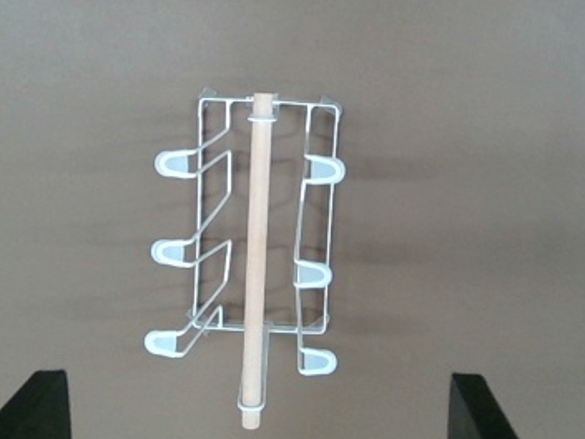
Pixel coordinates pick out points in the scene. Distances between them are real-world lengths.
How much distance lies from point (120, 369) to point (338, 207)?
11.03 inches

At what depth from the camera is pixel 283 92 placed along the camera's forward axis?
2.004 ft

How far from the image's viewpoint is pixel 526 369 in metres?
0.68

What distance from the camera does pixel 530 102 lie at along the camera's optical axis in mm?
612

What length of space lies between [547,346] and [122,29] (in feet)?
1.74

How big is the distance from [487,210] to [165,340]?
13.24 inches

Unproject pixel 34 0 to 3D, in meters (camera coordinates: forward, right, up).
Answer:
(0.592, -0.243, 0.206)

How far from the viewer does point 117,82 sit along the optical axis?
609mm

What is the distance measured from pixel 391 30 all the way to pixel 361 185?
151 millimetres

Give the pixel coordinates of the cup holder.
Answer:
(198,261)

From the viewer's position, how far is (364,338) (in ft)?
2.19

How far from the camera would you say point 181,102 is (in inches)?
24.14

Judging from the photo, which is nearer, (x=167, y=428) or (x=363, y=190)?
(x=363, y=190)

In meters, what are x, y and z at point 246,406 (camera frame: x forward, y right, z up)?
(0.486, -0.034, -0.137)

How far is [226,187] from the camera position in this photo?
0.63 meters

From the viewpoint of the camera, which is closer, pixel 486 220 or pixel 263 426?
pixel 486 220

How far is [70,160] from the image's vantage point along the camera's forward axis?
62.6 cm
